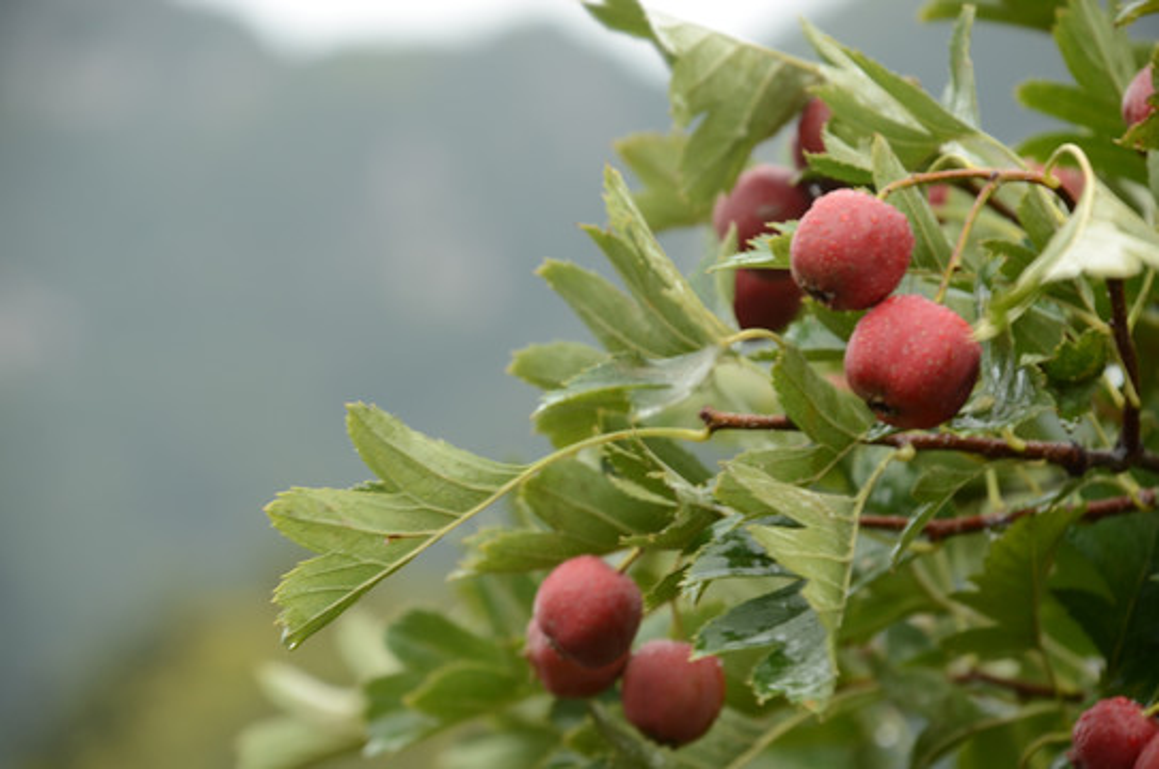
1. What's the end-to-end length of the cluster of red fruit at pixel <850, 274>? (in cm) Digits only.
4.4
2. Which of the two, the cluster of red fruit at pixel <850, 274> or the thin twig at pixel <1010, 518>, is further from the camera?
thin twig
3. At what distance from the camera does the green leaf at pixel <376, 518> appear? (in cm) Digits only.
28.6
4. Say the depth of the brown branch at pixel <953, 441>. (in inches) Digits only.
11.6
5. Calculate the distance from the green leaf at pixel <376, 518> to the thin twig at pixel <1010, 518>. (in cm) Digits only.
11.2
